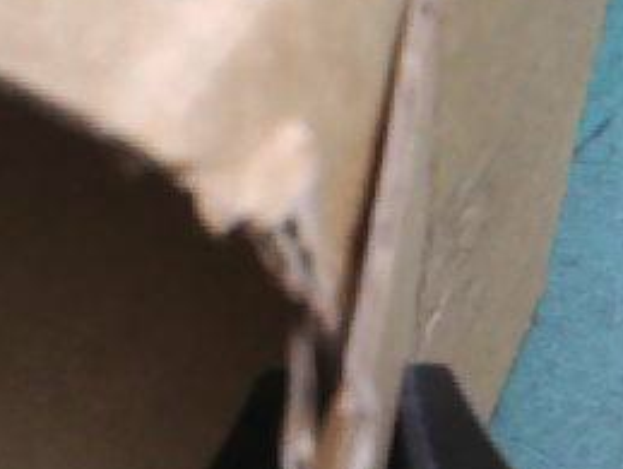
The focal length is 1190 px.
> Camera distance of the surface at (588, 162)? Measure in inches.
10.9
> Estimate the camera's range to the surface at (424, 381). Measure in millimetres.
115
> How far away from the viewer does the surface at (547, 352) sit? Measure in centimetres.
25.7
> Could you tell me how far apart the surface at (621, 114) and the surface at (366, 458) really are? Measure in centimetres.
20.6
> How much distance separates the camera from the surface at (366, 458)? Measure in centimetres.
9.3
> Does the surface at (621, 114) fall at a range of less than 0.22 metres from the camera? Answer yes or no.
No.
